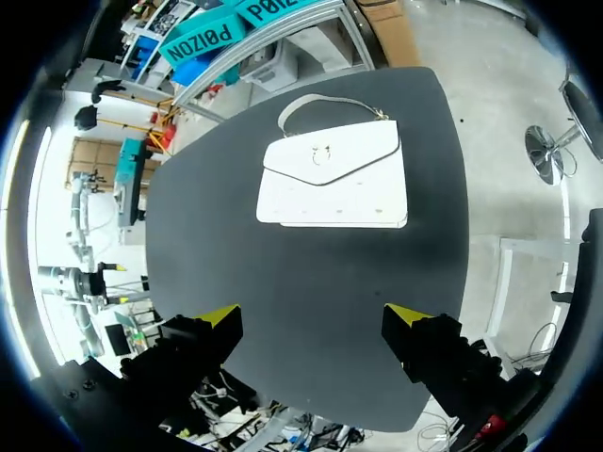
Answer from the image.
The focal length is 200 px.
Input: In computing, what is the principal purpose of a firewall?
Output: Filtering network traffic to block unauthorised access.
Input: What's the as-the-crow-flies distance from the bag at pixel (334, 178) to the spot at pixel (269, 189) in cm?
Output: 9.7 cm
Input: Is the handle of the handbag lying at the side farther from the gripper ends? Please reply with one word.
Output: Yes
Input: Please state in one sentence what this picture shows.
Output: The picture shows a white handbag with a top handle lying on a dark grey table, with two black and yellow gripper ends at the lower part of the view and a cluttered workspace in the background.
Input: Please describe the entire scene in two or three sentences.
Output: A wide-angle view looks onto a dark grey table with rounded corners, on which a white flap handbag rests. Black gripper parts with yellow tips extend in from the lower left and lower right. Around the table are teal bins on a rack, assorted equipment, cables, and a pale floor with a stool base at the right.
Input: Which one is farther, camera-wise: the spot at pixel (289, 95) or the spot at pixel (431, 223)?
Output: the spot at pixel (289, 95)
